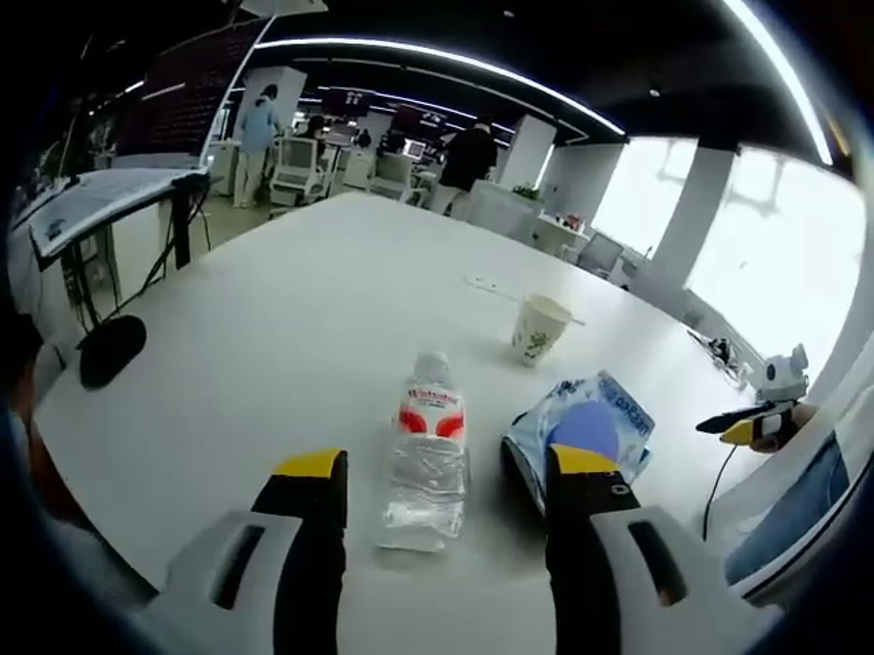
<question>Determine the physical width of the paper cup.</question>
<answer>around 2.3 inches</answer>
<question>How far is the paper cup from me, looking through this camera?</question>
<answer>around 13.5 inches</answer>
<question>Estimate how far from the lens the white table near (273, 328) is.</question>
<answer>around 11.1 inches</answer>
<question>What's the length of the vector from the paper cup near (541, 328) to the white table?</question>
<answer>around 12.4 inches</answer>
